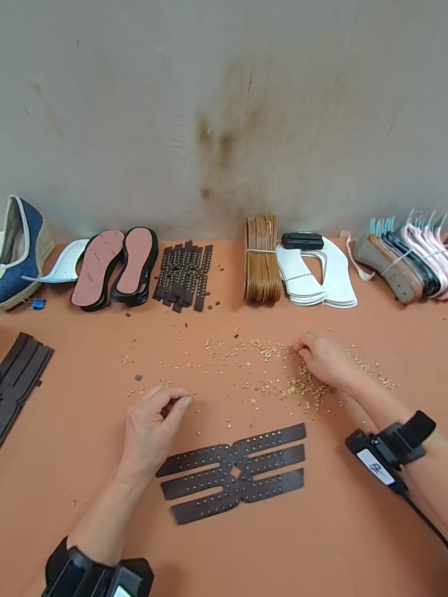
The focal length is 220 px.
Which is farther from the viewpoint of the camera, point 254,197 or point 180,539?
point 254,197

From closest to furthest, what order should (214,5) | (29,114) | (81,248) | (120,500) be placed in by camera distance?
(120,500), (214,5), (29,114), (81,248)

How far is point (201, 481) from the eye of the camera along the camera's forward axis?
0.287 m

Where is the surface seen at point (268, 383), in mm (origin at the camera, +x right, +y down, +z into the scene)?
(77, 147, 382)

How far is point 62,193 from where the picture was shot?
1.648 ft

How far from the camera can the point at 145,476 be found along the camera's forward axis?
256 mm

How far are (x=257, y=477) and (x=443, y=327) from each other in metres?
0.500

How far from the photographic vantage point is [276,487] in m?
0.289

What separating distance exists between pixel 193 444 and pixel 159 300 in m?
0.280

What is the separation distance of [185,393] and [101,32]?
56.2 cm

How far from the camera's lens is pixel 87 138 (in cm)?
43.0

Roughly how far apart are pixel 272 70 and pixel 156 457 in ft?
2.045

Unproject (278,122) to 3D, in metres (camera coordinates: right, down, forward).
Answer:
(0.109, -0.353, 0.441)

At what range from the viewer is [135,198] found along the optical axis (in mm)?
530

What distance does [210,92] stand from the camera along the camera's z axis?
402 mm

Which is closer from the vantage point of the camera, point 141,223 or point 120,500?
point 120,500

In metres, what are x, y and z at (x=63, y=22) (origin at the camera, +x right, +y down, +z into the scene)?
(-0.236, -0.407, 0.324)

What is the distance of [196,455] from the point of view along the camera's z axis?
0.304m

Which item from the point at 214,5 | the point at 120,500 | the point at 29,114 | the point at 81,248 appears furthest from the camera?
the point at 81,248

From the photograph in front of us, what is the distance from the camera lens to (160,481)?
289 millimetres

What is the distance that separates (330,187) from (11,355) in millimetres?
755

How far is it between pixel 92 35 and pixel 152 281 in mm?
407
